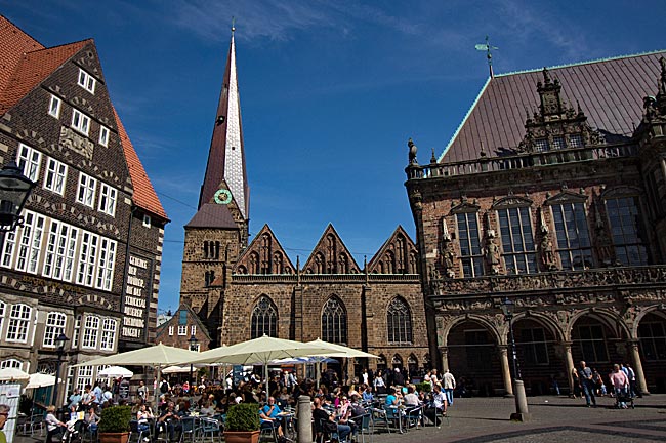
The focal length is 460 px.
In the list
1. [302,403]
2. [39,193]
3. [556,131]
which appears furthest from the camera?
[556,131]

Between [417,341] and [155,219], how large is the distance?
23.5 metres

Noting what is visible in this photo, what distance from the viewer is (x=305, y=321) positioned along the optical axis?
129 feet

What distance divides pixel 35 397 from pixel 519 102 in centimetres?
2937

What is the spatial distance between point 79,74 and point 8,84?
304 cm

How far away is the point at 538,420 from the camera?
12.1m

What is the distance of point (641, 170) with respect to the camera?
22.2 meters

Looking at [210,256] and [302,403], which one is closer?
[302,403]

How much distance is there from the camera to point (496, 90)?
30219 millimetres

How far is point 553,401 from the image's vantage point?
17.4 meters

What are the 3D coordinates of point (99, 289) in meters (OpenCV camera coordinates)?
(-11.12, 3.25, 22.16)

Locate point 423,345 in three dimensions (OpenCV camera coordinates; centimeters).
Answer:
(762, 1037, 3900)

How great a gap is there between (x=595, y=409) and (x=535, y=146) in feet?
46.0

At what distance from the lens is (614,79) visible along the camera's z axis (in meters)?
28.2

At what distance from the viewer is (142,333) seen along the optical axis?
25.5 metres

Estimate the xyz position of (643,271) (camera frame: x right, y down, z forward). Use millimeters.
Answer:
(12976, 2074, 19375)

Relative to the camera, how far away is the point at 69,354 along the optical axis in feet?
66.8

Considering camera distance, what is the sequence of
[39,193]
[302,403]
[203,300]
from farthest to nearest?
[203,300]
[39,193]
[302,403]

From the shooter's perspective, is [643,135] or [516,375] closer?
[516,375]

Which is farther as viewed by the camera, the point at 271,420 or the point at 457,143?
the point at 457,143

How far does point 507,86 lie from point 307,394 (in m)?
24.8

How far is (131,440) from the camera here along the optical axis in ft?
40.1

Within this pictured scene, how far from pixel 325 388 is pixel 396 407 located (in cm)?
454
